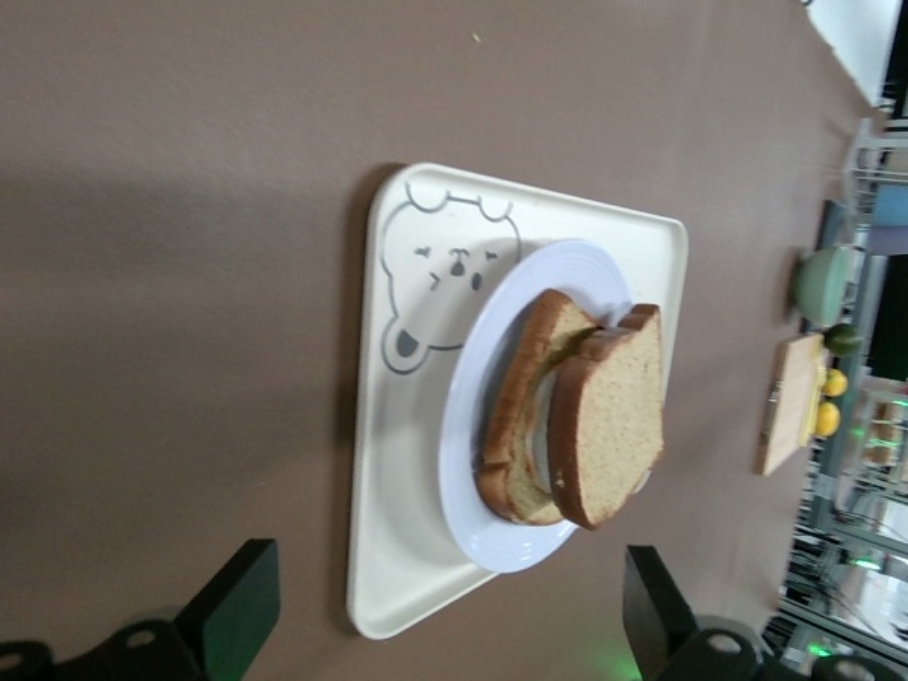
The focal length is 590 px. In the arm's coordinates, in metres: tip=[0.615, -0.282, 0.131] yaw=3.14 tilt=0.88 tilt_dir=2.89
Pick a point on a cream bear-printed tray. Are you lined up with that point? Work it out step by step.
Cream bear-printed tray: at (451, 230)
Where the gripper would land, going straight down: (220, 444)
Error right in the picture: about 0.143 m
Error up in the picture: about 0.079 m
Picture right, in the arm's axes = (cos(yaw), sin(yaw)) = (cos(3.14), sin(3.14)) = (-1.000, 0.002)
Picture up, in the arm's axes = (-sin(yaw), cos(yaw)) = (-0.002, -1.000)
Move = error right * picture right + error up * picture up = 0.143 * (-1.000, 0.002) + 0.079 * (-0.002, -1.000) = (-0.143, -0.079) m
Goal = tip + move = (0.615, -0.282) + (-0.143, -0.079) = (0.472, -0.361) m
Length of the move = sqrt((-0.143)^2 + (-0.079)^2) = 0.163 m
Lined up (within 0.02 m)? 0.163 >= 0.02, so no
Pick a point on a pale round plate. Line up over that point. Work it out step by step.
Pale round plate: at (577, 268)
Where the gripper would land, going straight down: (220, 444)
Error right in the picture: about 0.225 m
Error up in the picture: about 0.050 m
Picture right, in the arm's axes = (cos(yaw), sin(yaw)) = (cos(3.14), sin(3.14)) = (-1.000, 0.002)
Picture up, in the arm's axes = (-sin(yaw), cos(yaw)) = (-0.002, -1.000)
Move = error right * picture right + error up * picture up = 0.225 * (-1.000, 0.002) + 0.050 * (-0.002, -1.000) = (-0.225, -0.050) m
Goal = tip + move = (0.615, -0.282) + (-0.225, -0.050) = (0.390, -0.332) m
Length of the move = sqrt((-0.225)^2 + (-0.050)^2) = 0.230 m
Lined up before moving (within 0.02 m)? 0.230 >= 0.02, so no
